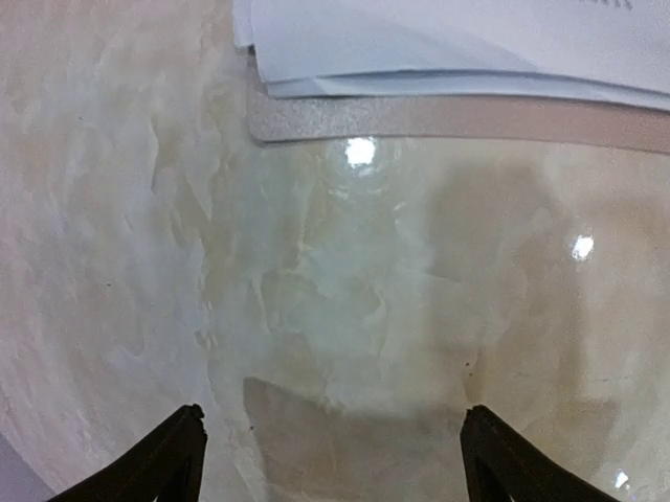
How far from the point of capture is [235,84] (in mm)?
103

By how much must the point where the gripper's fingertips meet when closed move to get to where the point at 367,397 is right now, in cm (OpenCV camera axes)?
(1.1, -0.4, 1.5)

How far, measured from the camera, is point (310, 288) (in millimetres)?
107

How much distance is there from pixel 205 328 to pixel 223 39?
0.329 feet

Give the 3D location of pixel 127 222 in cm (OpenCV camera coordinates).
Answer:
(-7.9, -0.9, 12.2)

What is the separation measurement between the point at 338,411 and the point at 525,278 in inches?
2.86

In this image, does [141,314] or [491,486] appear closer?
[491,486]

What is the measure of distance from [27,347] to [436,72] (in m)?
0.257

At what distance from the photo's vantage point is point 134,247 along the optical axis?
0.122m

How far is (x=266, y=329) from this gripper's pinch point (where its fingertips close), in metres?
0.039

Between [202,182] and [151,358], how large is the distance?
3.00 inches

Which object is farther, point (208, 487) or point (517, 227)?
point (208, 487)

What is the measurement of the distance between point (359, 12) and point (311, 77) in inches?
0.96

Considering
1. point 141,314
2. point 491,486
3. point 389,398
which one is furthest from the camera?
point 141,314

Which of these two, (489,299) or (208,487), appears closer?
(489,299)

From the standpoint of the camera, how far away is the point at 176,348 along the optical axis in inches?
4.88

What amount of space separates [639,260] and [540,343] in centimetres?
4.1

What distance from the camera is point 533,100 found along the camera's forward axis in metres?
0.083

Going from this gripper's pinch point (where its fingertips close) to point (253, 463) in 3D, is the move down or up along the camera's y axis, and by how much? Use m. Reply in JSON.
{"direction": "down", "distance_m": 0.036}

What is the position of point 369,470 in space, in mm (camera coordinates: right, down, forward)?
(13, 82, 112)

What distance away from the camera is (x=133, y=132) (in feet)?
0.379

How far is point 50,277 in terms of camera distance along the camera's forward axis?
0.142 metres

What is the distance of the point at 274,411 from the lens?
11.7cm

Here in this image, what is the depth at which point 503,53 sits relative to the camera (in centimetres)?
8.1

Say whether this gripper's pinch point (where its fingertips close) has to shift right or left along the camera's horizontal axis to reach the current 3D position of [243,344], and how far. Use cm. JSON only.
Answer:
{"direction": "left", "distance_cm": 3.1}

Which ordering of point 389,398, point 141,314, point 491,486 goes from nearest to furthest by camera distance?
point 491,486 → point 389,398 → point 141,314

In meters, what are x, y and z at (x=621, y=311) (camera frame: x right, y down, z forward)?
(0.089, 0.020, 0.083)
